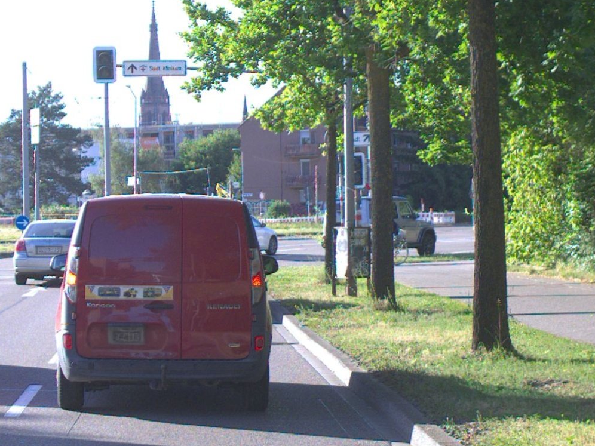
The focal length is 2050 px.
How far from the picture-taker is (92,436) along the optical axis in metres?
15.0

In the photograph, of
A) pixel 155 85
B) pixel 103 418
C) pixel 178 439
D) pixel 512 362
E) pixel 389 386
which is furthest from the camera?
pixel 155 85

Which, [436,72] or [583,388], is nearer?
[583,388]

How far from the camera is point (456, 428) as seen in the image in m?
14.5

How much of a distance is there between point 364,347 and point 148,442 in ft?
28.6

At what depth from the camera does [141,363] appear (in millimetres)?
15757

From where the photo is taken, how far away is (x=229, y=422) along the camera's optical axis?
16.2 metres

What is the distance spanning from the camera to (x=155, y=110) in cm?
5623

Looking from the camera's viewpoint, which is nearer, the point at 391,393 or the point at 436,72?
the point at 391,393

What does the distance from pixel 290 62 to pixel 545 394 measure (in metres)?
21.1

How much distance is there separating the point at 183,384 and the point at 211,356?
0.30 metres

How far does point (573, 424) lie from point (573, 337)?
10417 mm

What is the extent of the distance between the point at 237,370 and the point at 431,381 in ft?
9.72

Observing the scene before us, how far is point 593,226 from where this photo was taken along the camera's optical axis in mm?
41021

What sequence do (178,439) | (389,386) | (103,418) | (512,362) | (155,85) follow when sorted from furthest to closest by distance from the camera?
1. (155,85)
2. (512,362)
3. (389,386)
4. (103,418)
5. (178,439)

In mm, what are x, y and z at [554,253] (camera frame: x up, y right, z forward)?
(-646, 5427, 43650)

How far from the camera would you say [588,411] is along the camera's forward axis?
15858 mm

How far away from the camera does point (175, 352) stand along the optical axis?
15605 mm

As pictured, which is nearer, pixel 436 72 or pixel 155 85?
pixel 436 72

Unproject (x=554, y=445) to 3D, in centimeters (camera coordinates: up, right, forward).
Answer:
(-138, 161, 1290)

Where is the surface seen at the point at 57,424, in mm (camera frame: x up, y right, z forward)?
(-1555, -1867, 15797)

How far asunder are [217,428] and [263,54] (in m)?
22.5

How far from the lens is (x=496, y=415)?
588 inches
